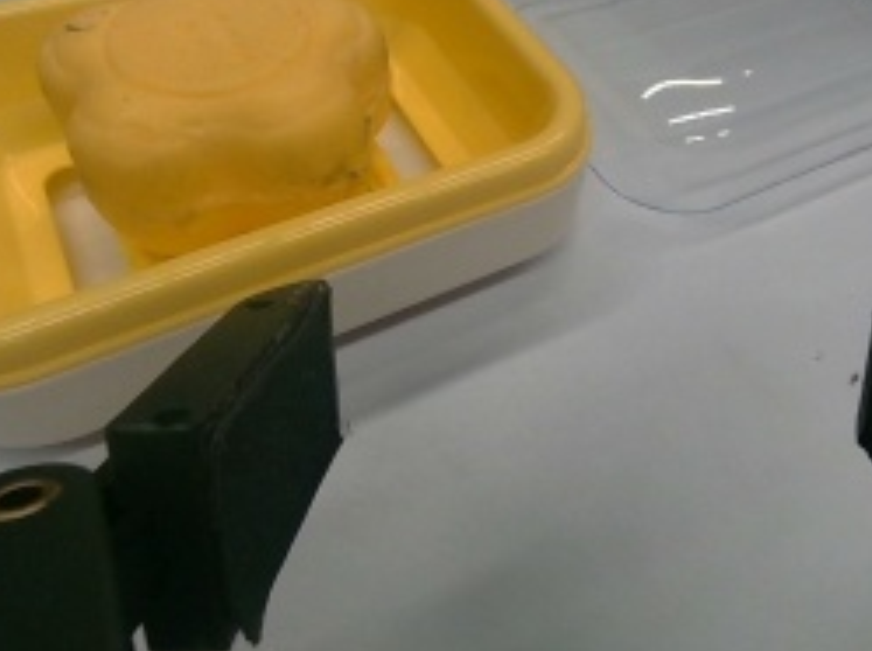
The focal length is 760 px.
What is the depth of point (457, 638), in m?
0.123
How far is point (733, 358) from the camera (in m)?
0.161
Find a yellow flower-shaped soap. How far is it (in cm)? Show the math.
Location: (211, 82)
Edges: (72, 150), (383, 44)
Apparent size = √((383 - 72)² + (150 - 44)²) = 329 px
Actual size ≈ 6.0 cm
Depth = focal length · actual size / apparent size = 760 · 6.0 / 329 = 13.9 cm
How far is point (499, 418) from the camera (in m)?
0.148
